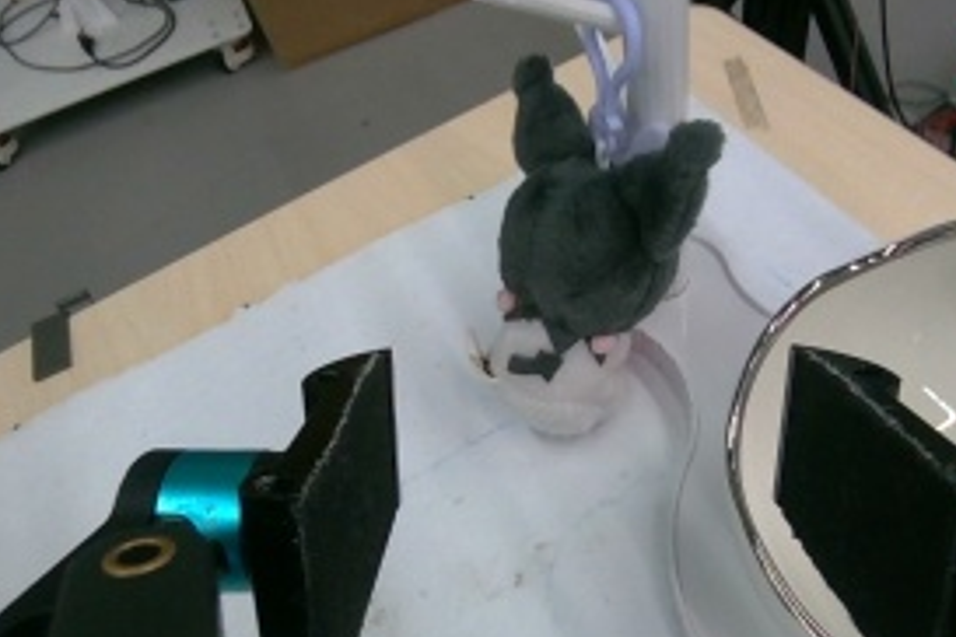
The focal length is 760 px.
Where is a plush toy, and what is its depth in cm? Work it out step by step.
Pixel: (600, 218)
Endpoints: (503, 229), (667, 291)
Size in the image = sqrt((667 - 503)**2 + (291 - 229)**2) = 175 px
True size ~ 6.0 cm
Depth = focal length * true size / size in the image = 760 * 6.0 / 175 = 26.1 cm
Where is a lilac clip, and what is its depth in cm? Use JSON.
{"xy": [611, 124], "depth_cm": 24.4}
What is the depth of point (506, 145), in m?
0.439
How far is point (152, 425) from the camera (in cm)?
34.9
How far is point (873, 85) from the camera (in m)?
1.092
